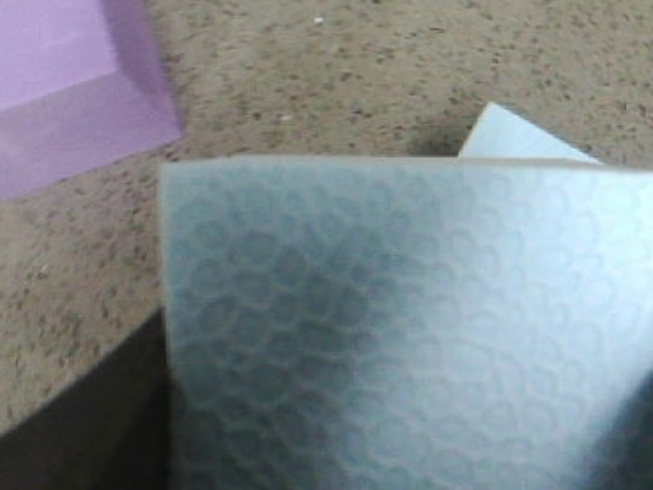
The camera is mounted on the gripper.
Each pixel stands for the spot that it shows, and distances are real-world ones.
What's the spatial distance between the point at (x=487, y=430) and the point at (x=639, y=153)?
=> From the point at (x=487, y=430) to the point at (x=639, y=153) it is 0.195 meters.
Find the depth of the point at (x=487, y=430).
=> The distance from the camera to the point at (x=487, y=430) is 0.095 meters.
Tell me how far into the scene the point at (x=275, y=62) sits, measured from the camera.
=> Measured from the camera, the point at (x=275, y=62) is 0.286 meters away.
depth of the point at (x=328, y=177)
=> The camera is separated from the point at (x=328, y=177) by 0.094 meters.
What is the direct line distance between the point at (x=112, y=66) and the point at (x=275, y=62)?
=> distance from the point at (x=112, y=66) to the point at (x=275, y=62) is roughly 0.072 meters
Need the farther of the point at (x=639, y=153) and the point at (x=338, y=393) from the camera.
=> Given the point at (x=639, y=153) and the point at (x=338, y=393), the farther one from the lens is the point at (x=639, y=153).
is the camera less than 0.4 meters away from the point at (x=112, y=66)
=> yes
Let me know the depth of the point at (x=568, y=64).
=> The z-distance from the camera to the point at (x=568, y=64) is 0.274 meters.
